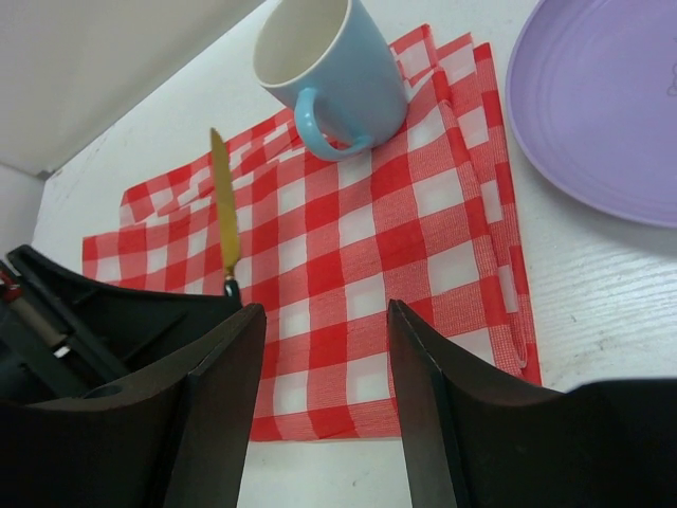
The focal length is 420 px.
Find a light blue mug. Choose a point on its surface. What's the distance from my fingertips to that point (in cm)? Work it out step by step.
Where the fingertips would meet: pixel (325, 311), depth ≈ 14.9 cm
Light blue mug: pixel (323, 57), depth ≈ 24.0 cm
Ahead = object depth - fingertip depth = 24.0 - 14.9 = 9.1 cm
Right of the fingertips ≈ -0.5 cm
Down from the fingertips ≈ -13.4 cm
Total distance = √(ahead² + right² + down²) = √(9.1² + (-0.5)² + (-13.4)²) = 16.2 cm
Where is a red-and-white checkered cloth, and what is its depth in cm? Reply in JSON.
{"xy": [413, 224], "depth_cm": 28.3}
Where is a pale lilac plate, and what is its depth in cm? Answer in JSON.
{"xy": [590, 87], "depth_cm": 24.9}
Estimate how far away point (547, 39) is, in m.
0.263
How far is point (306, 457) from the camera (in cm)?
29.3
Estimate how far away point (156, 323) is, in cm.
23.3
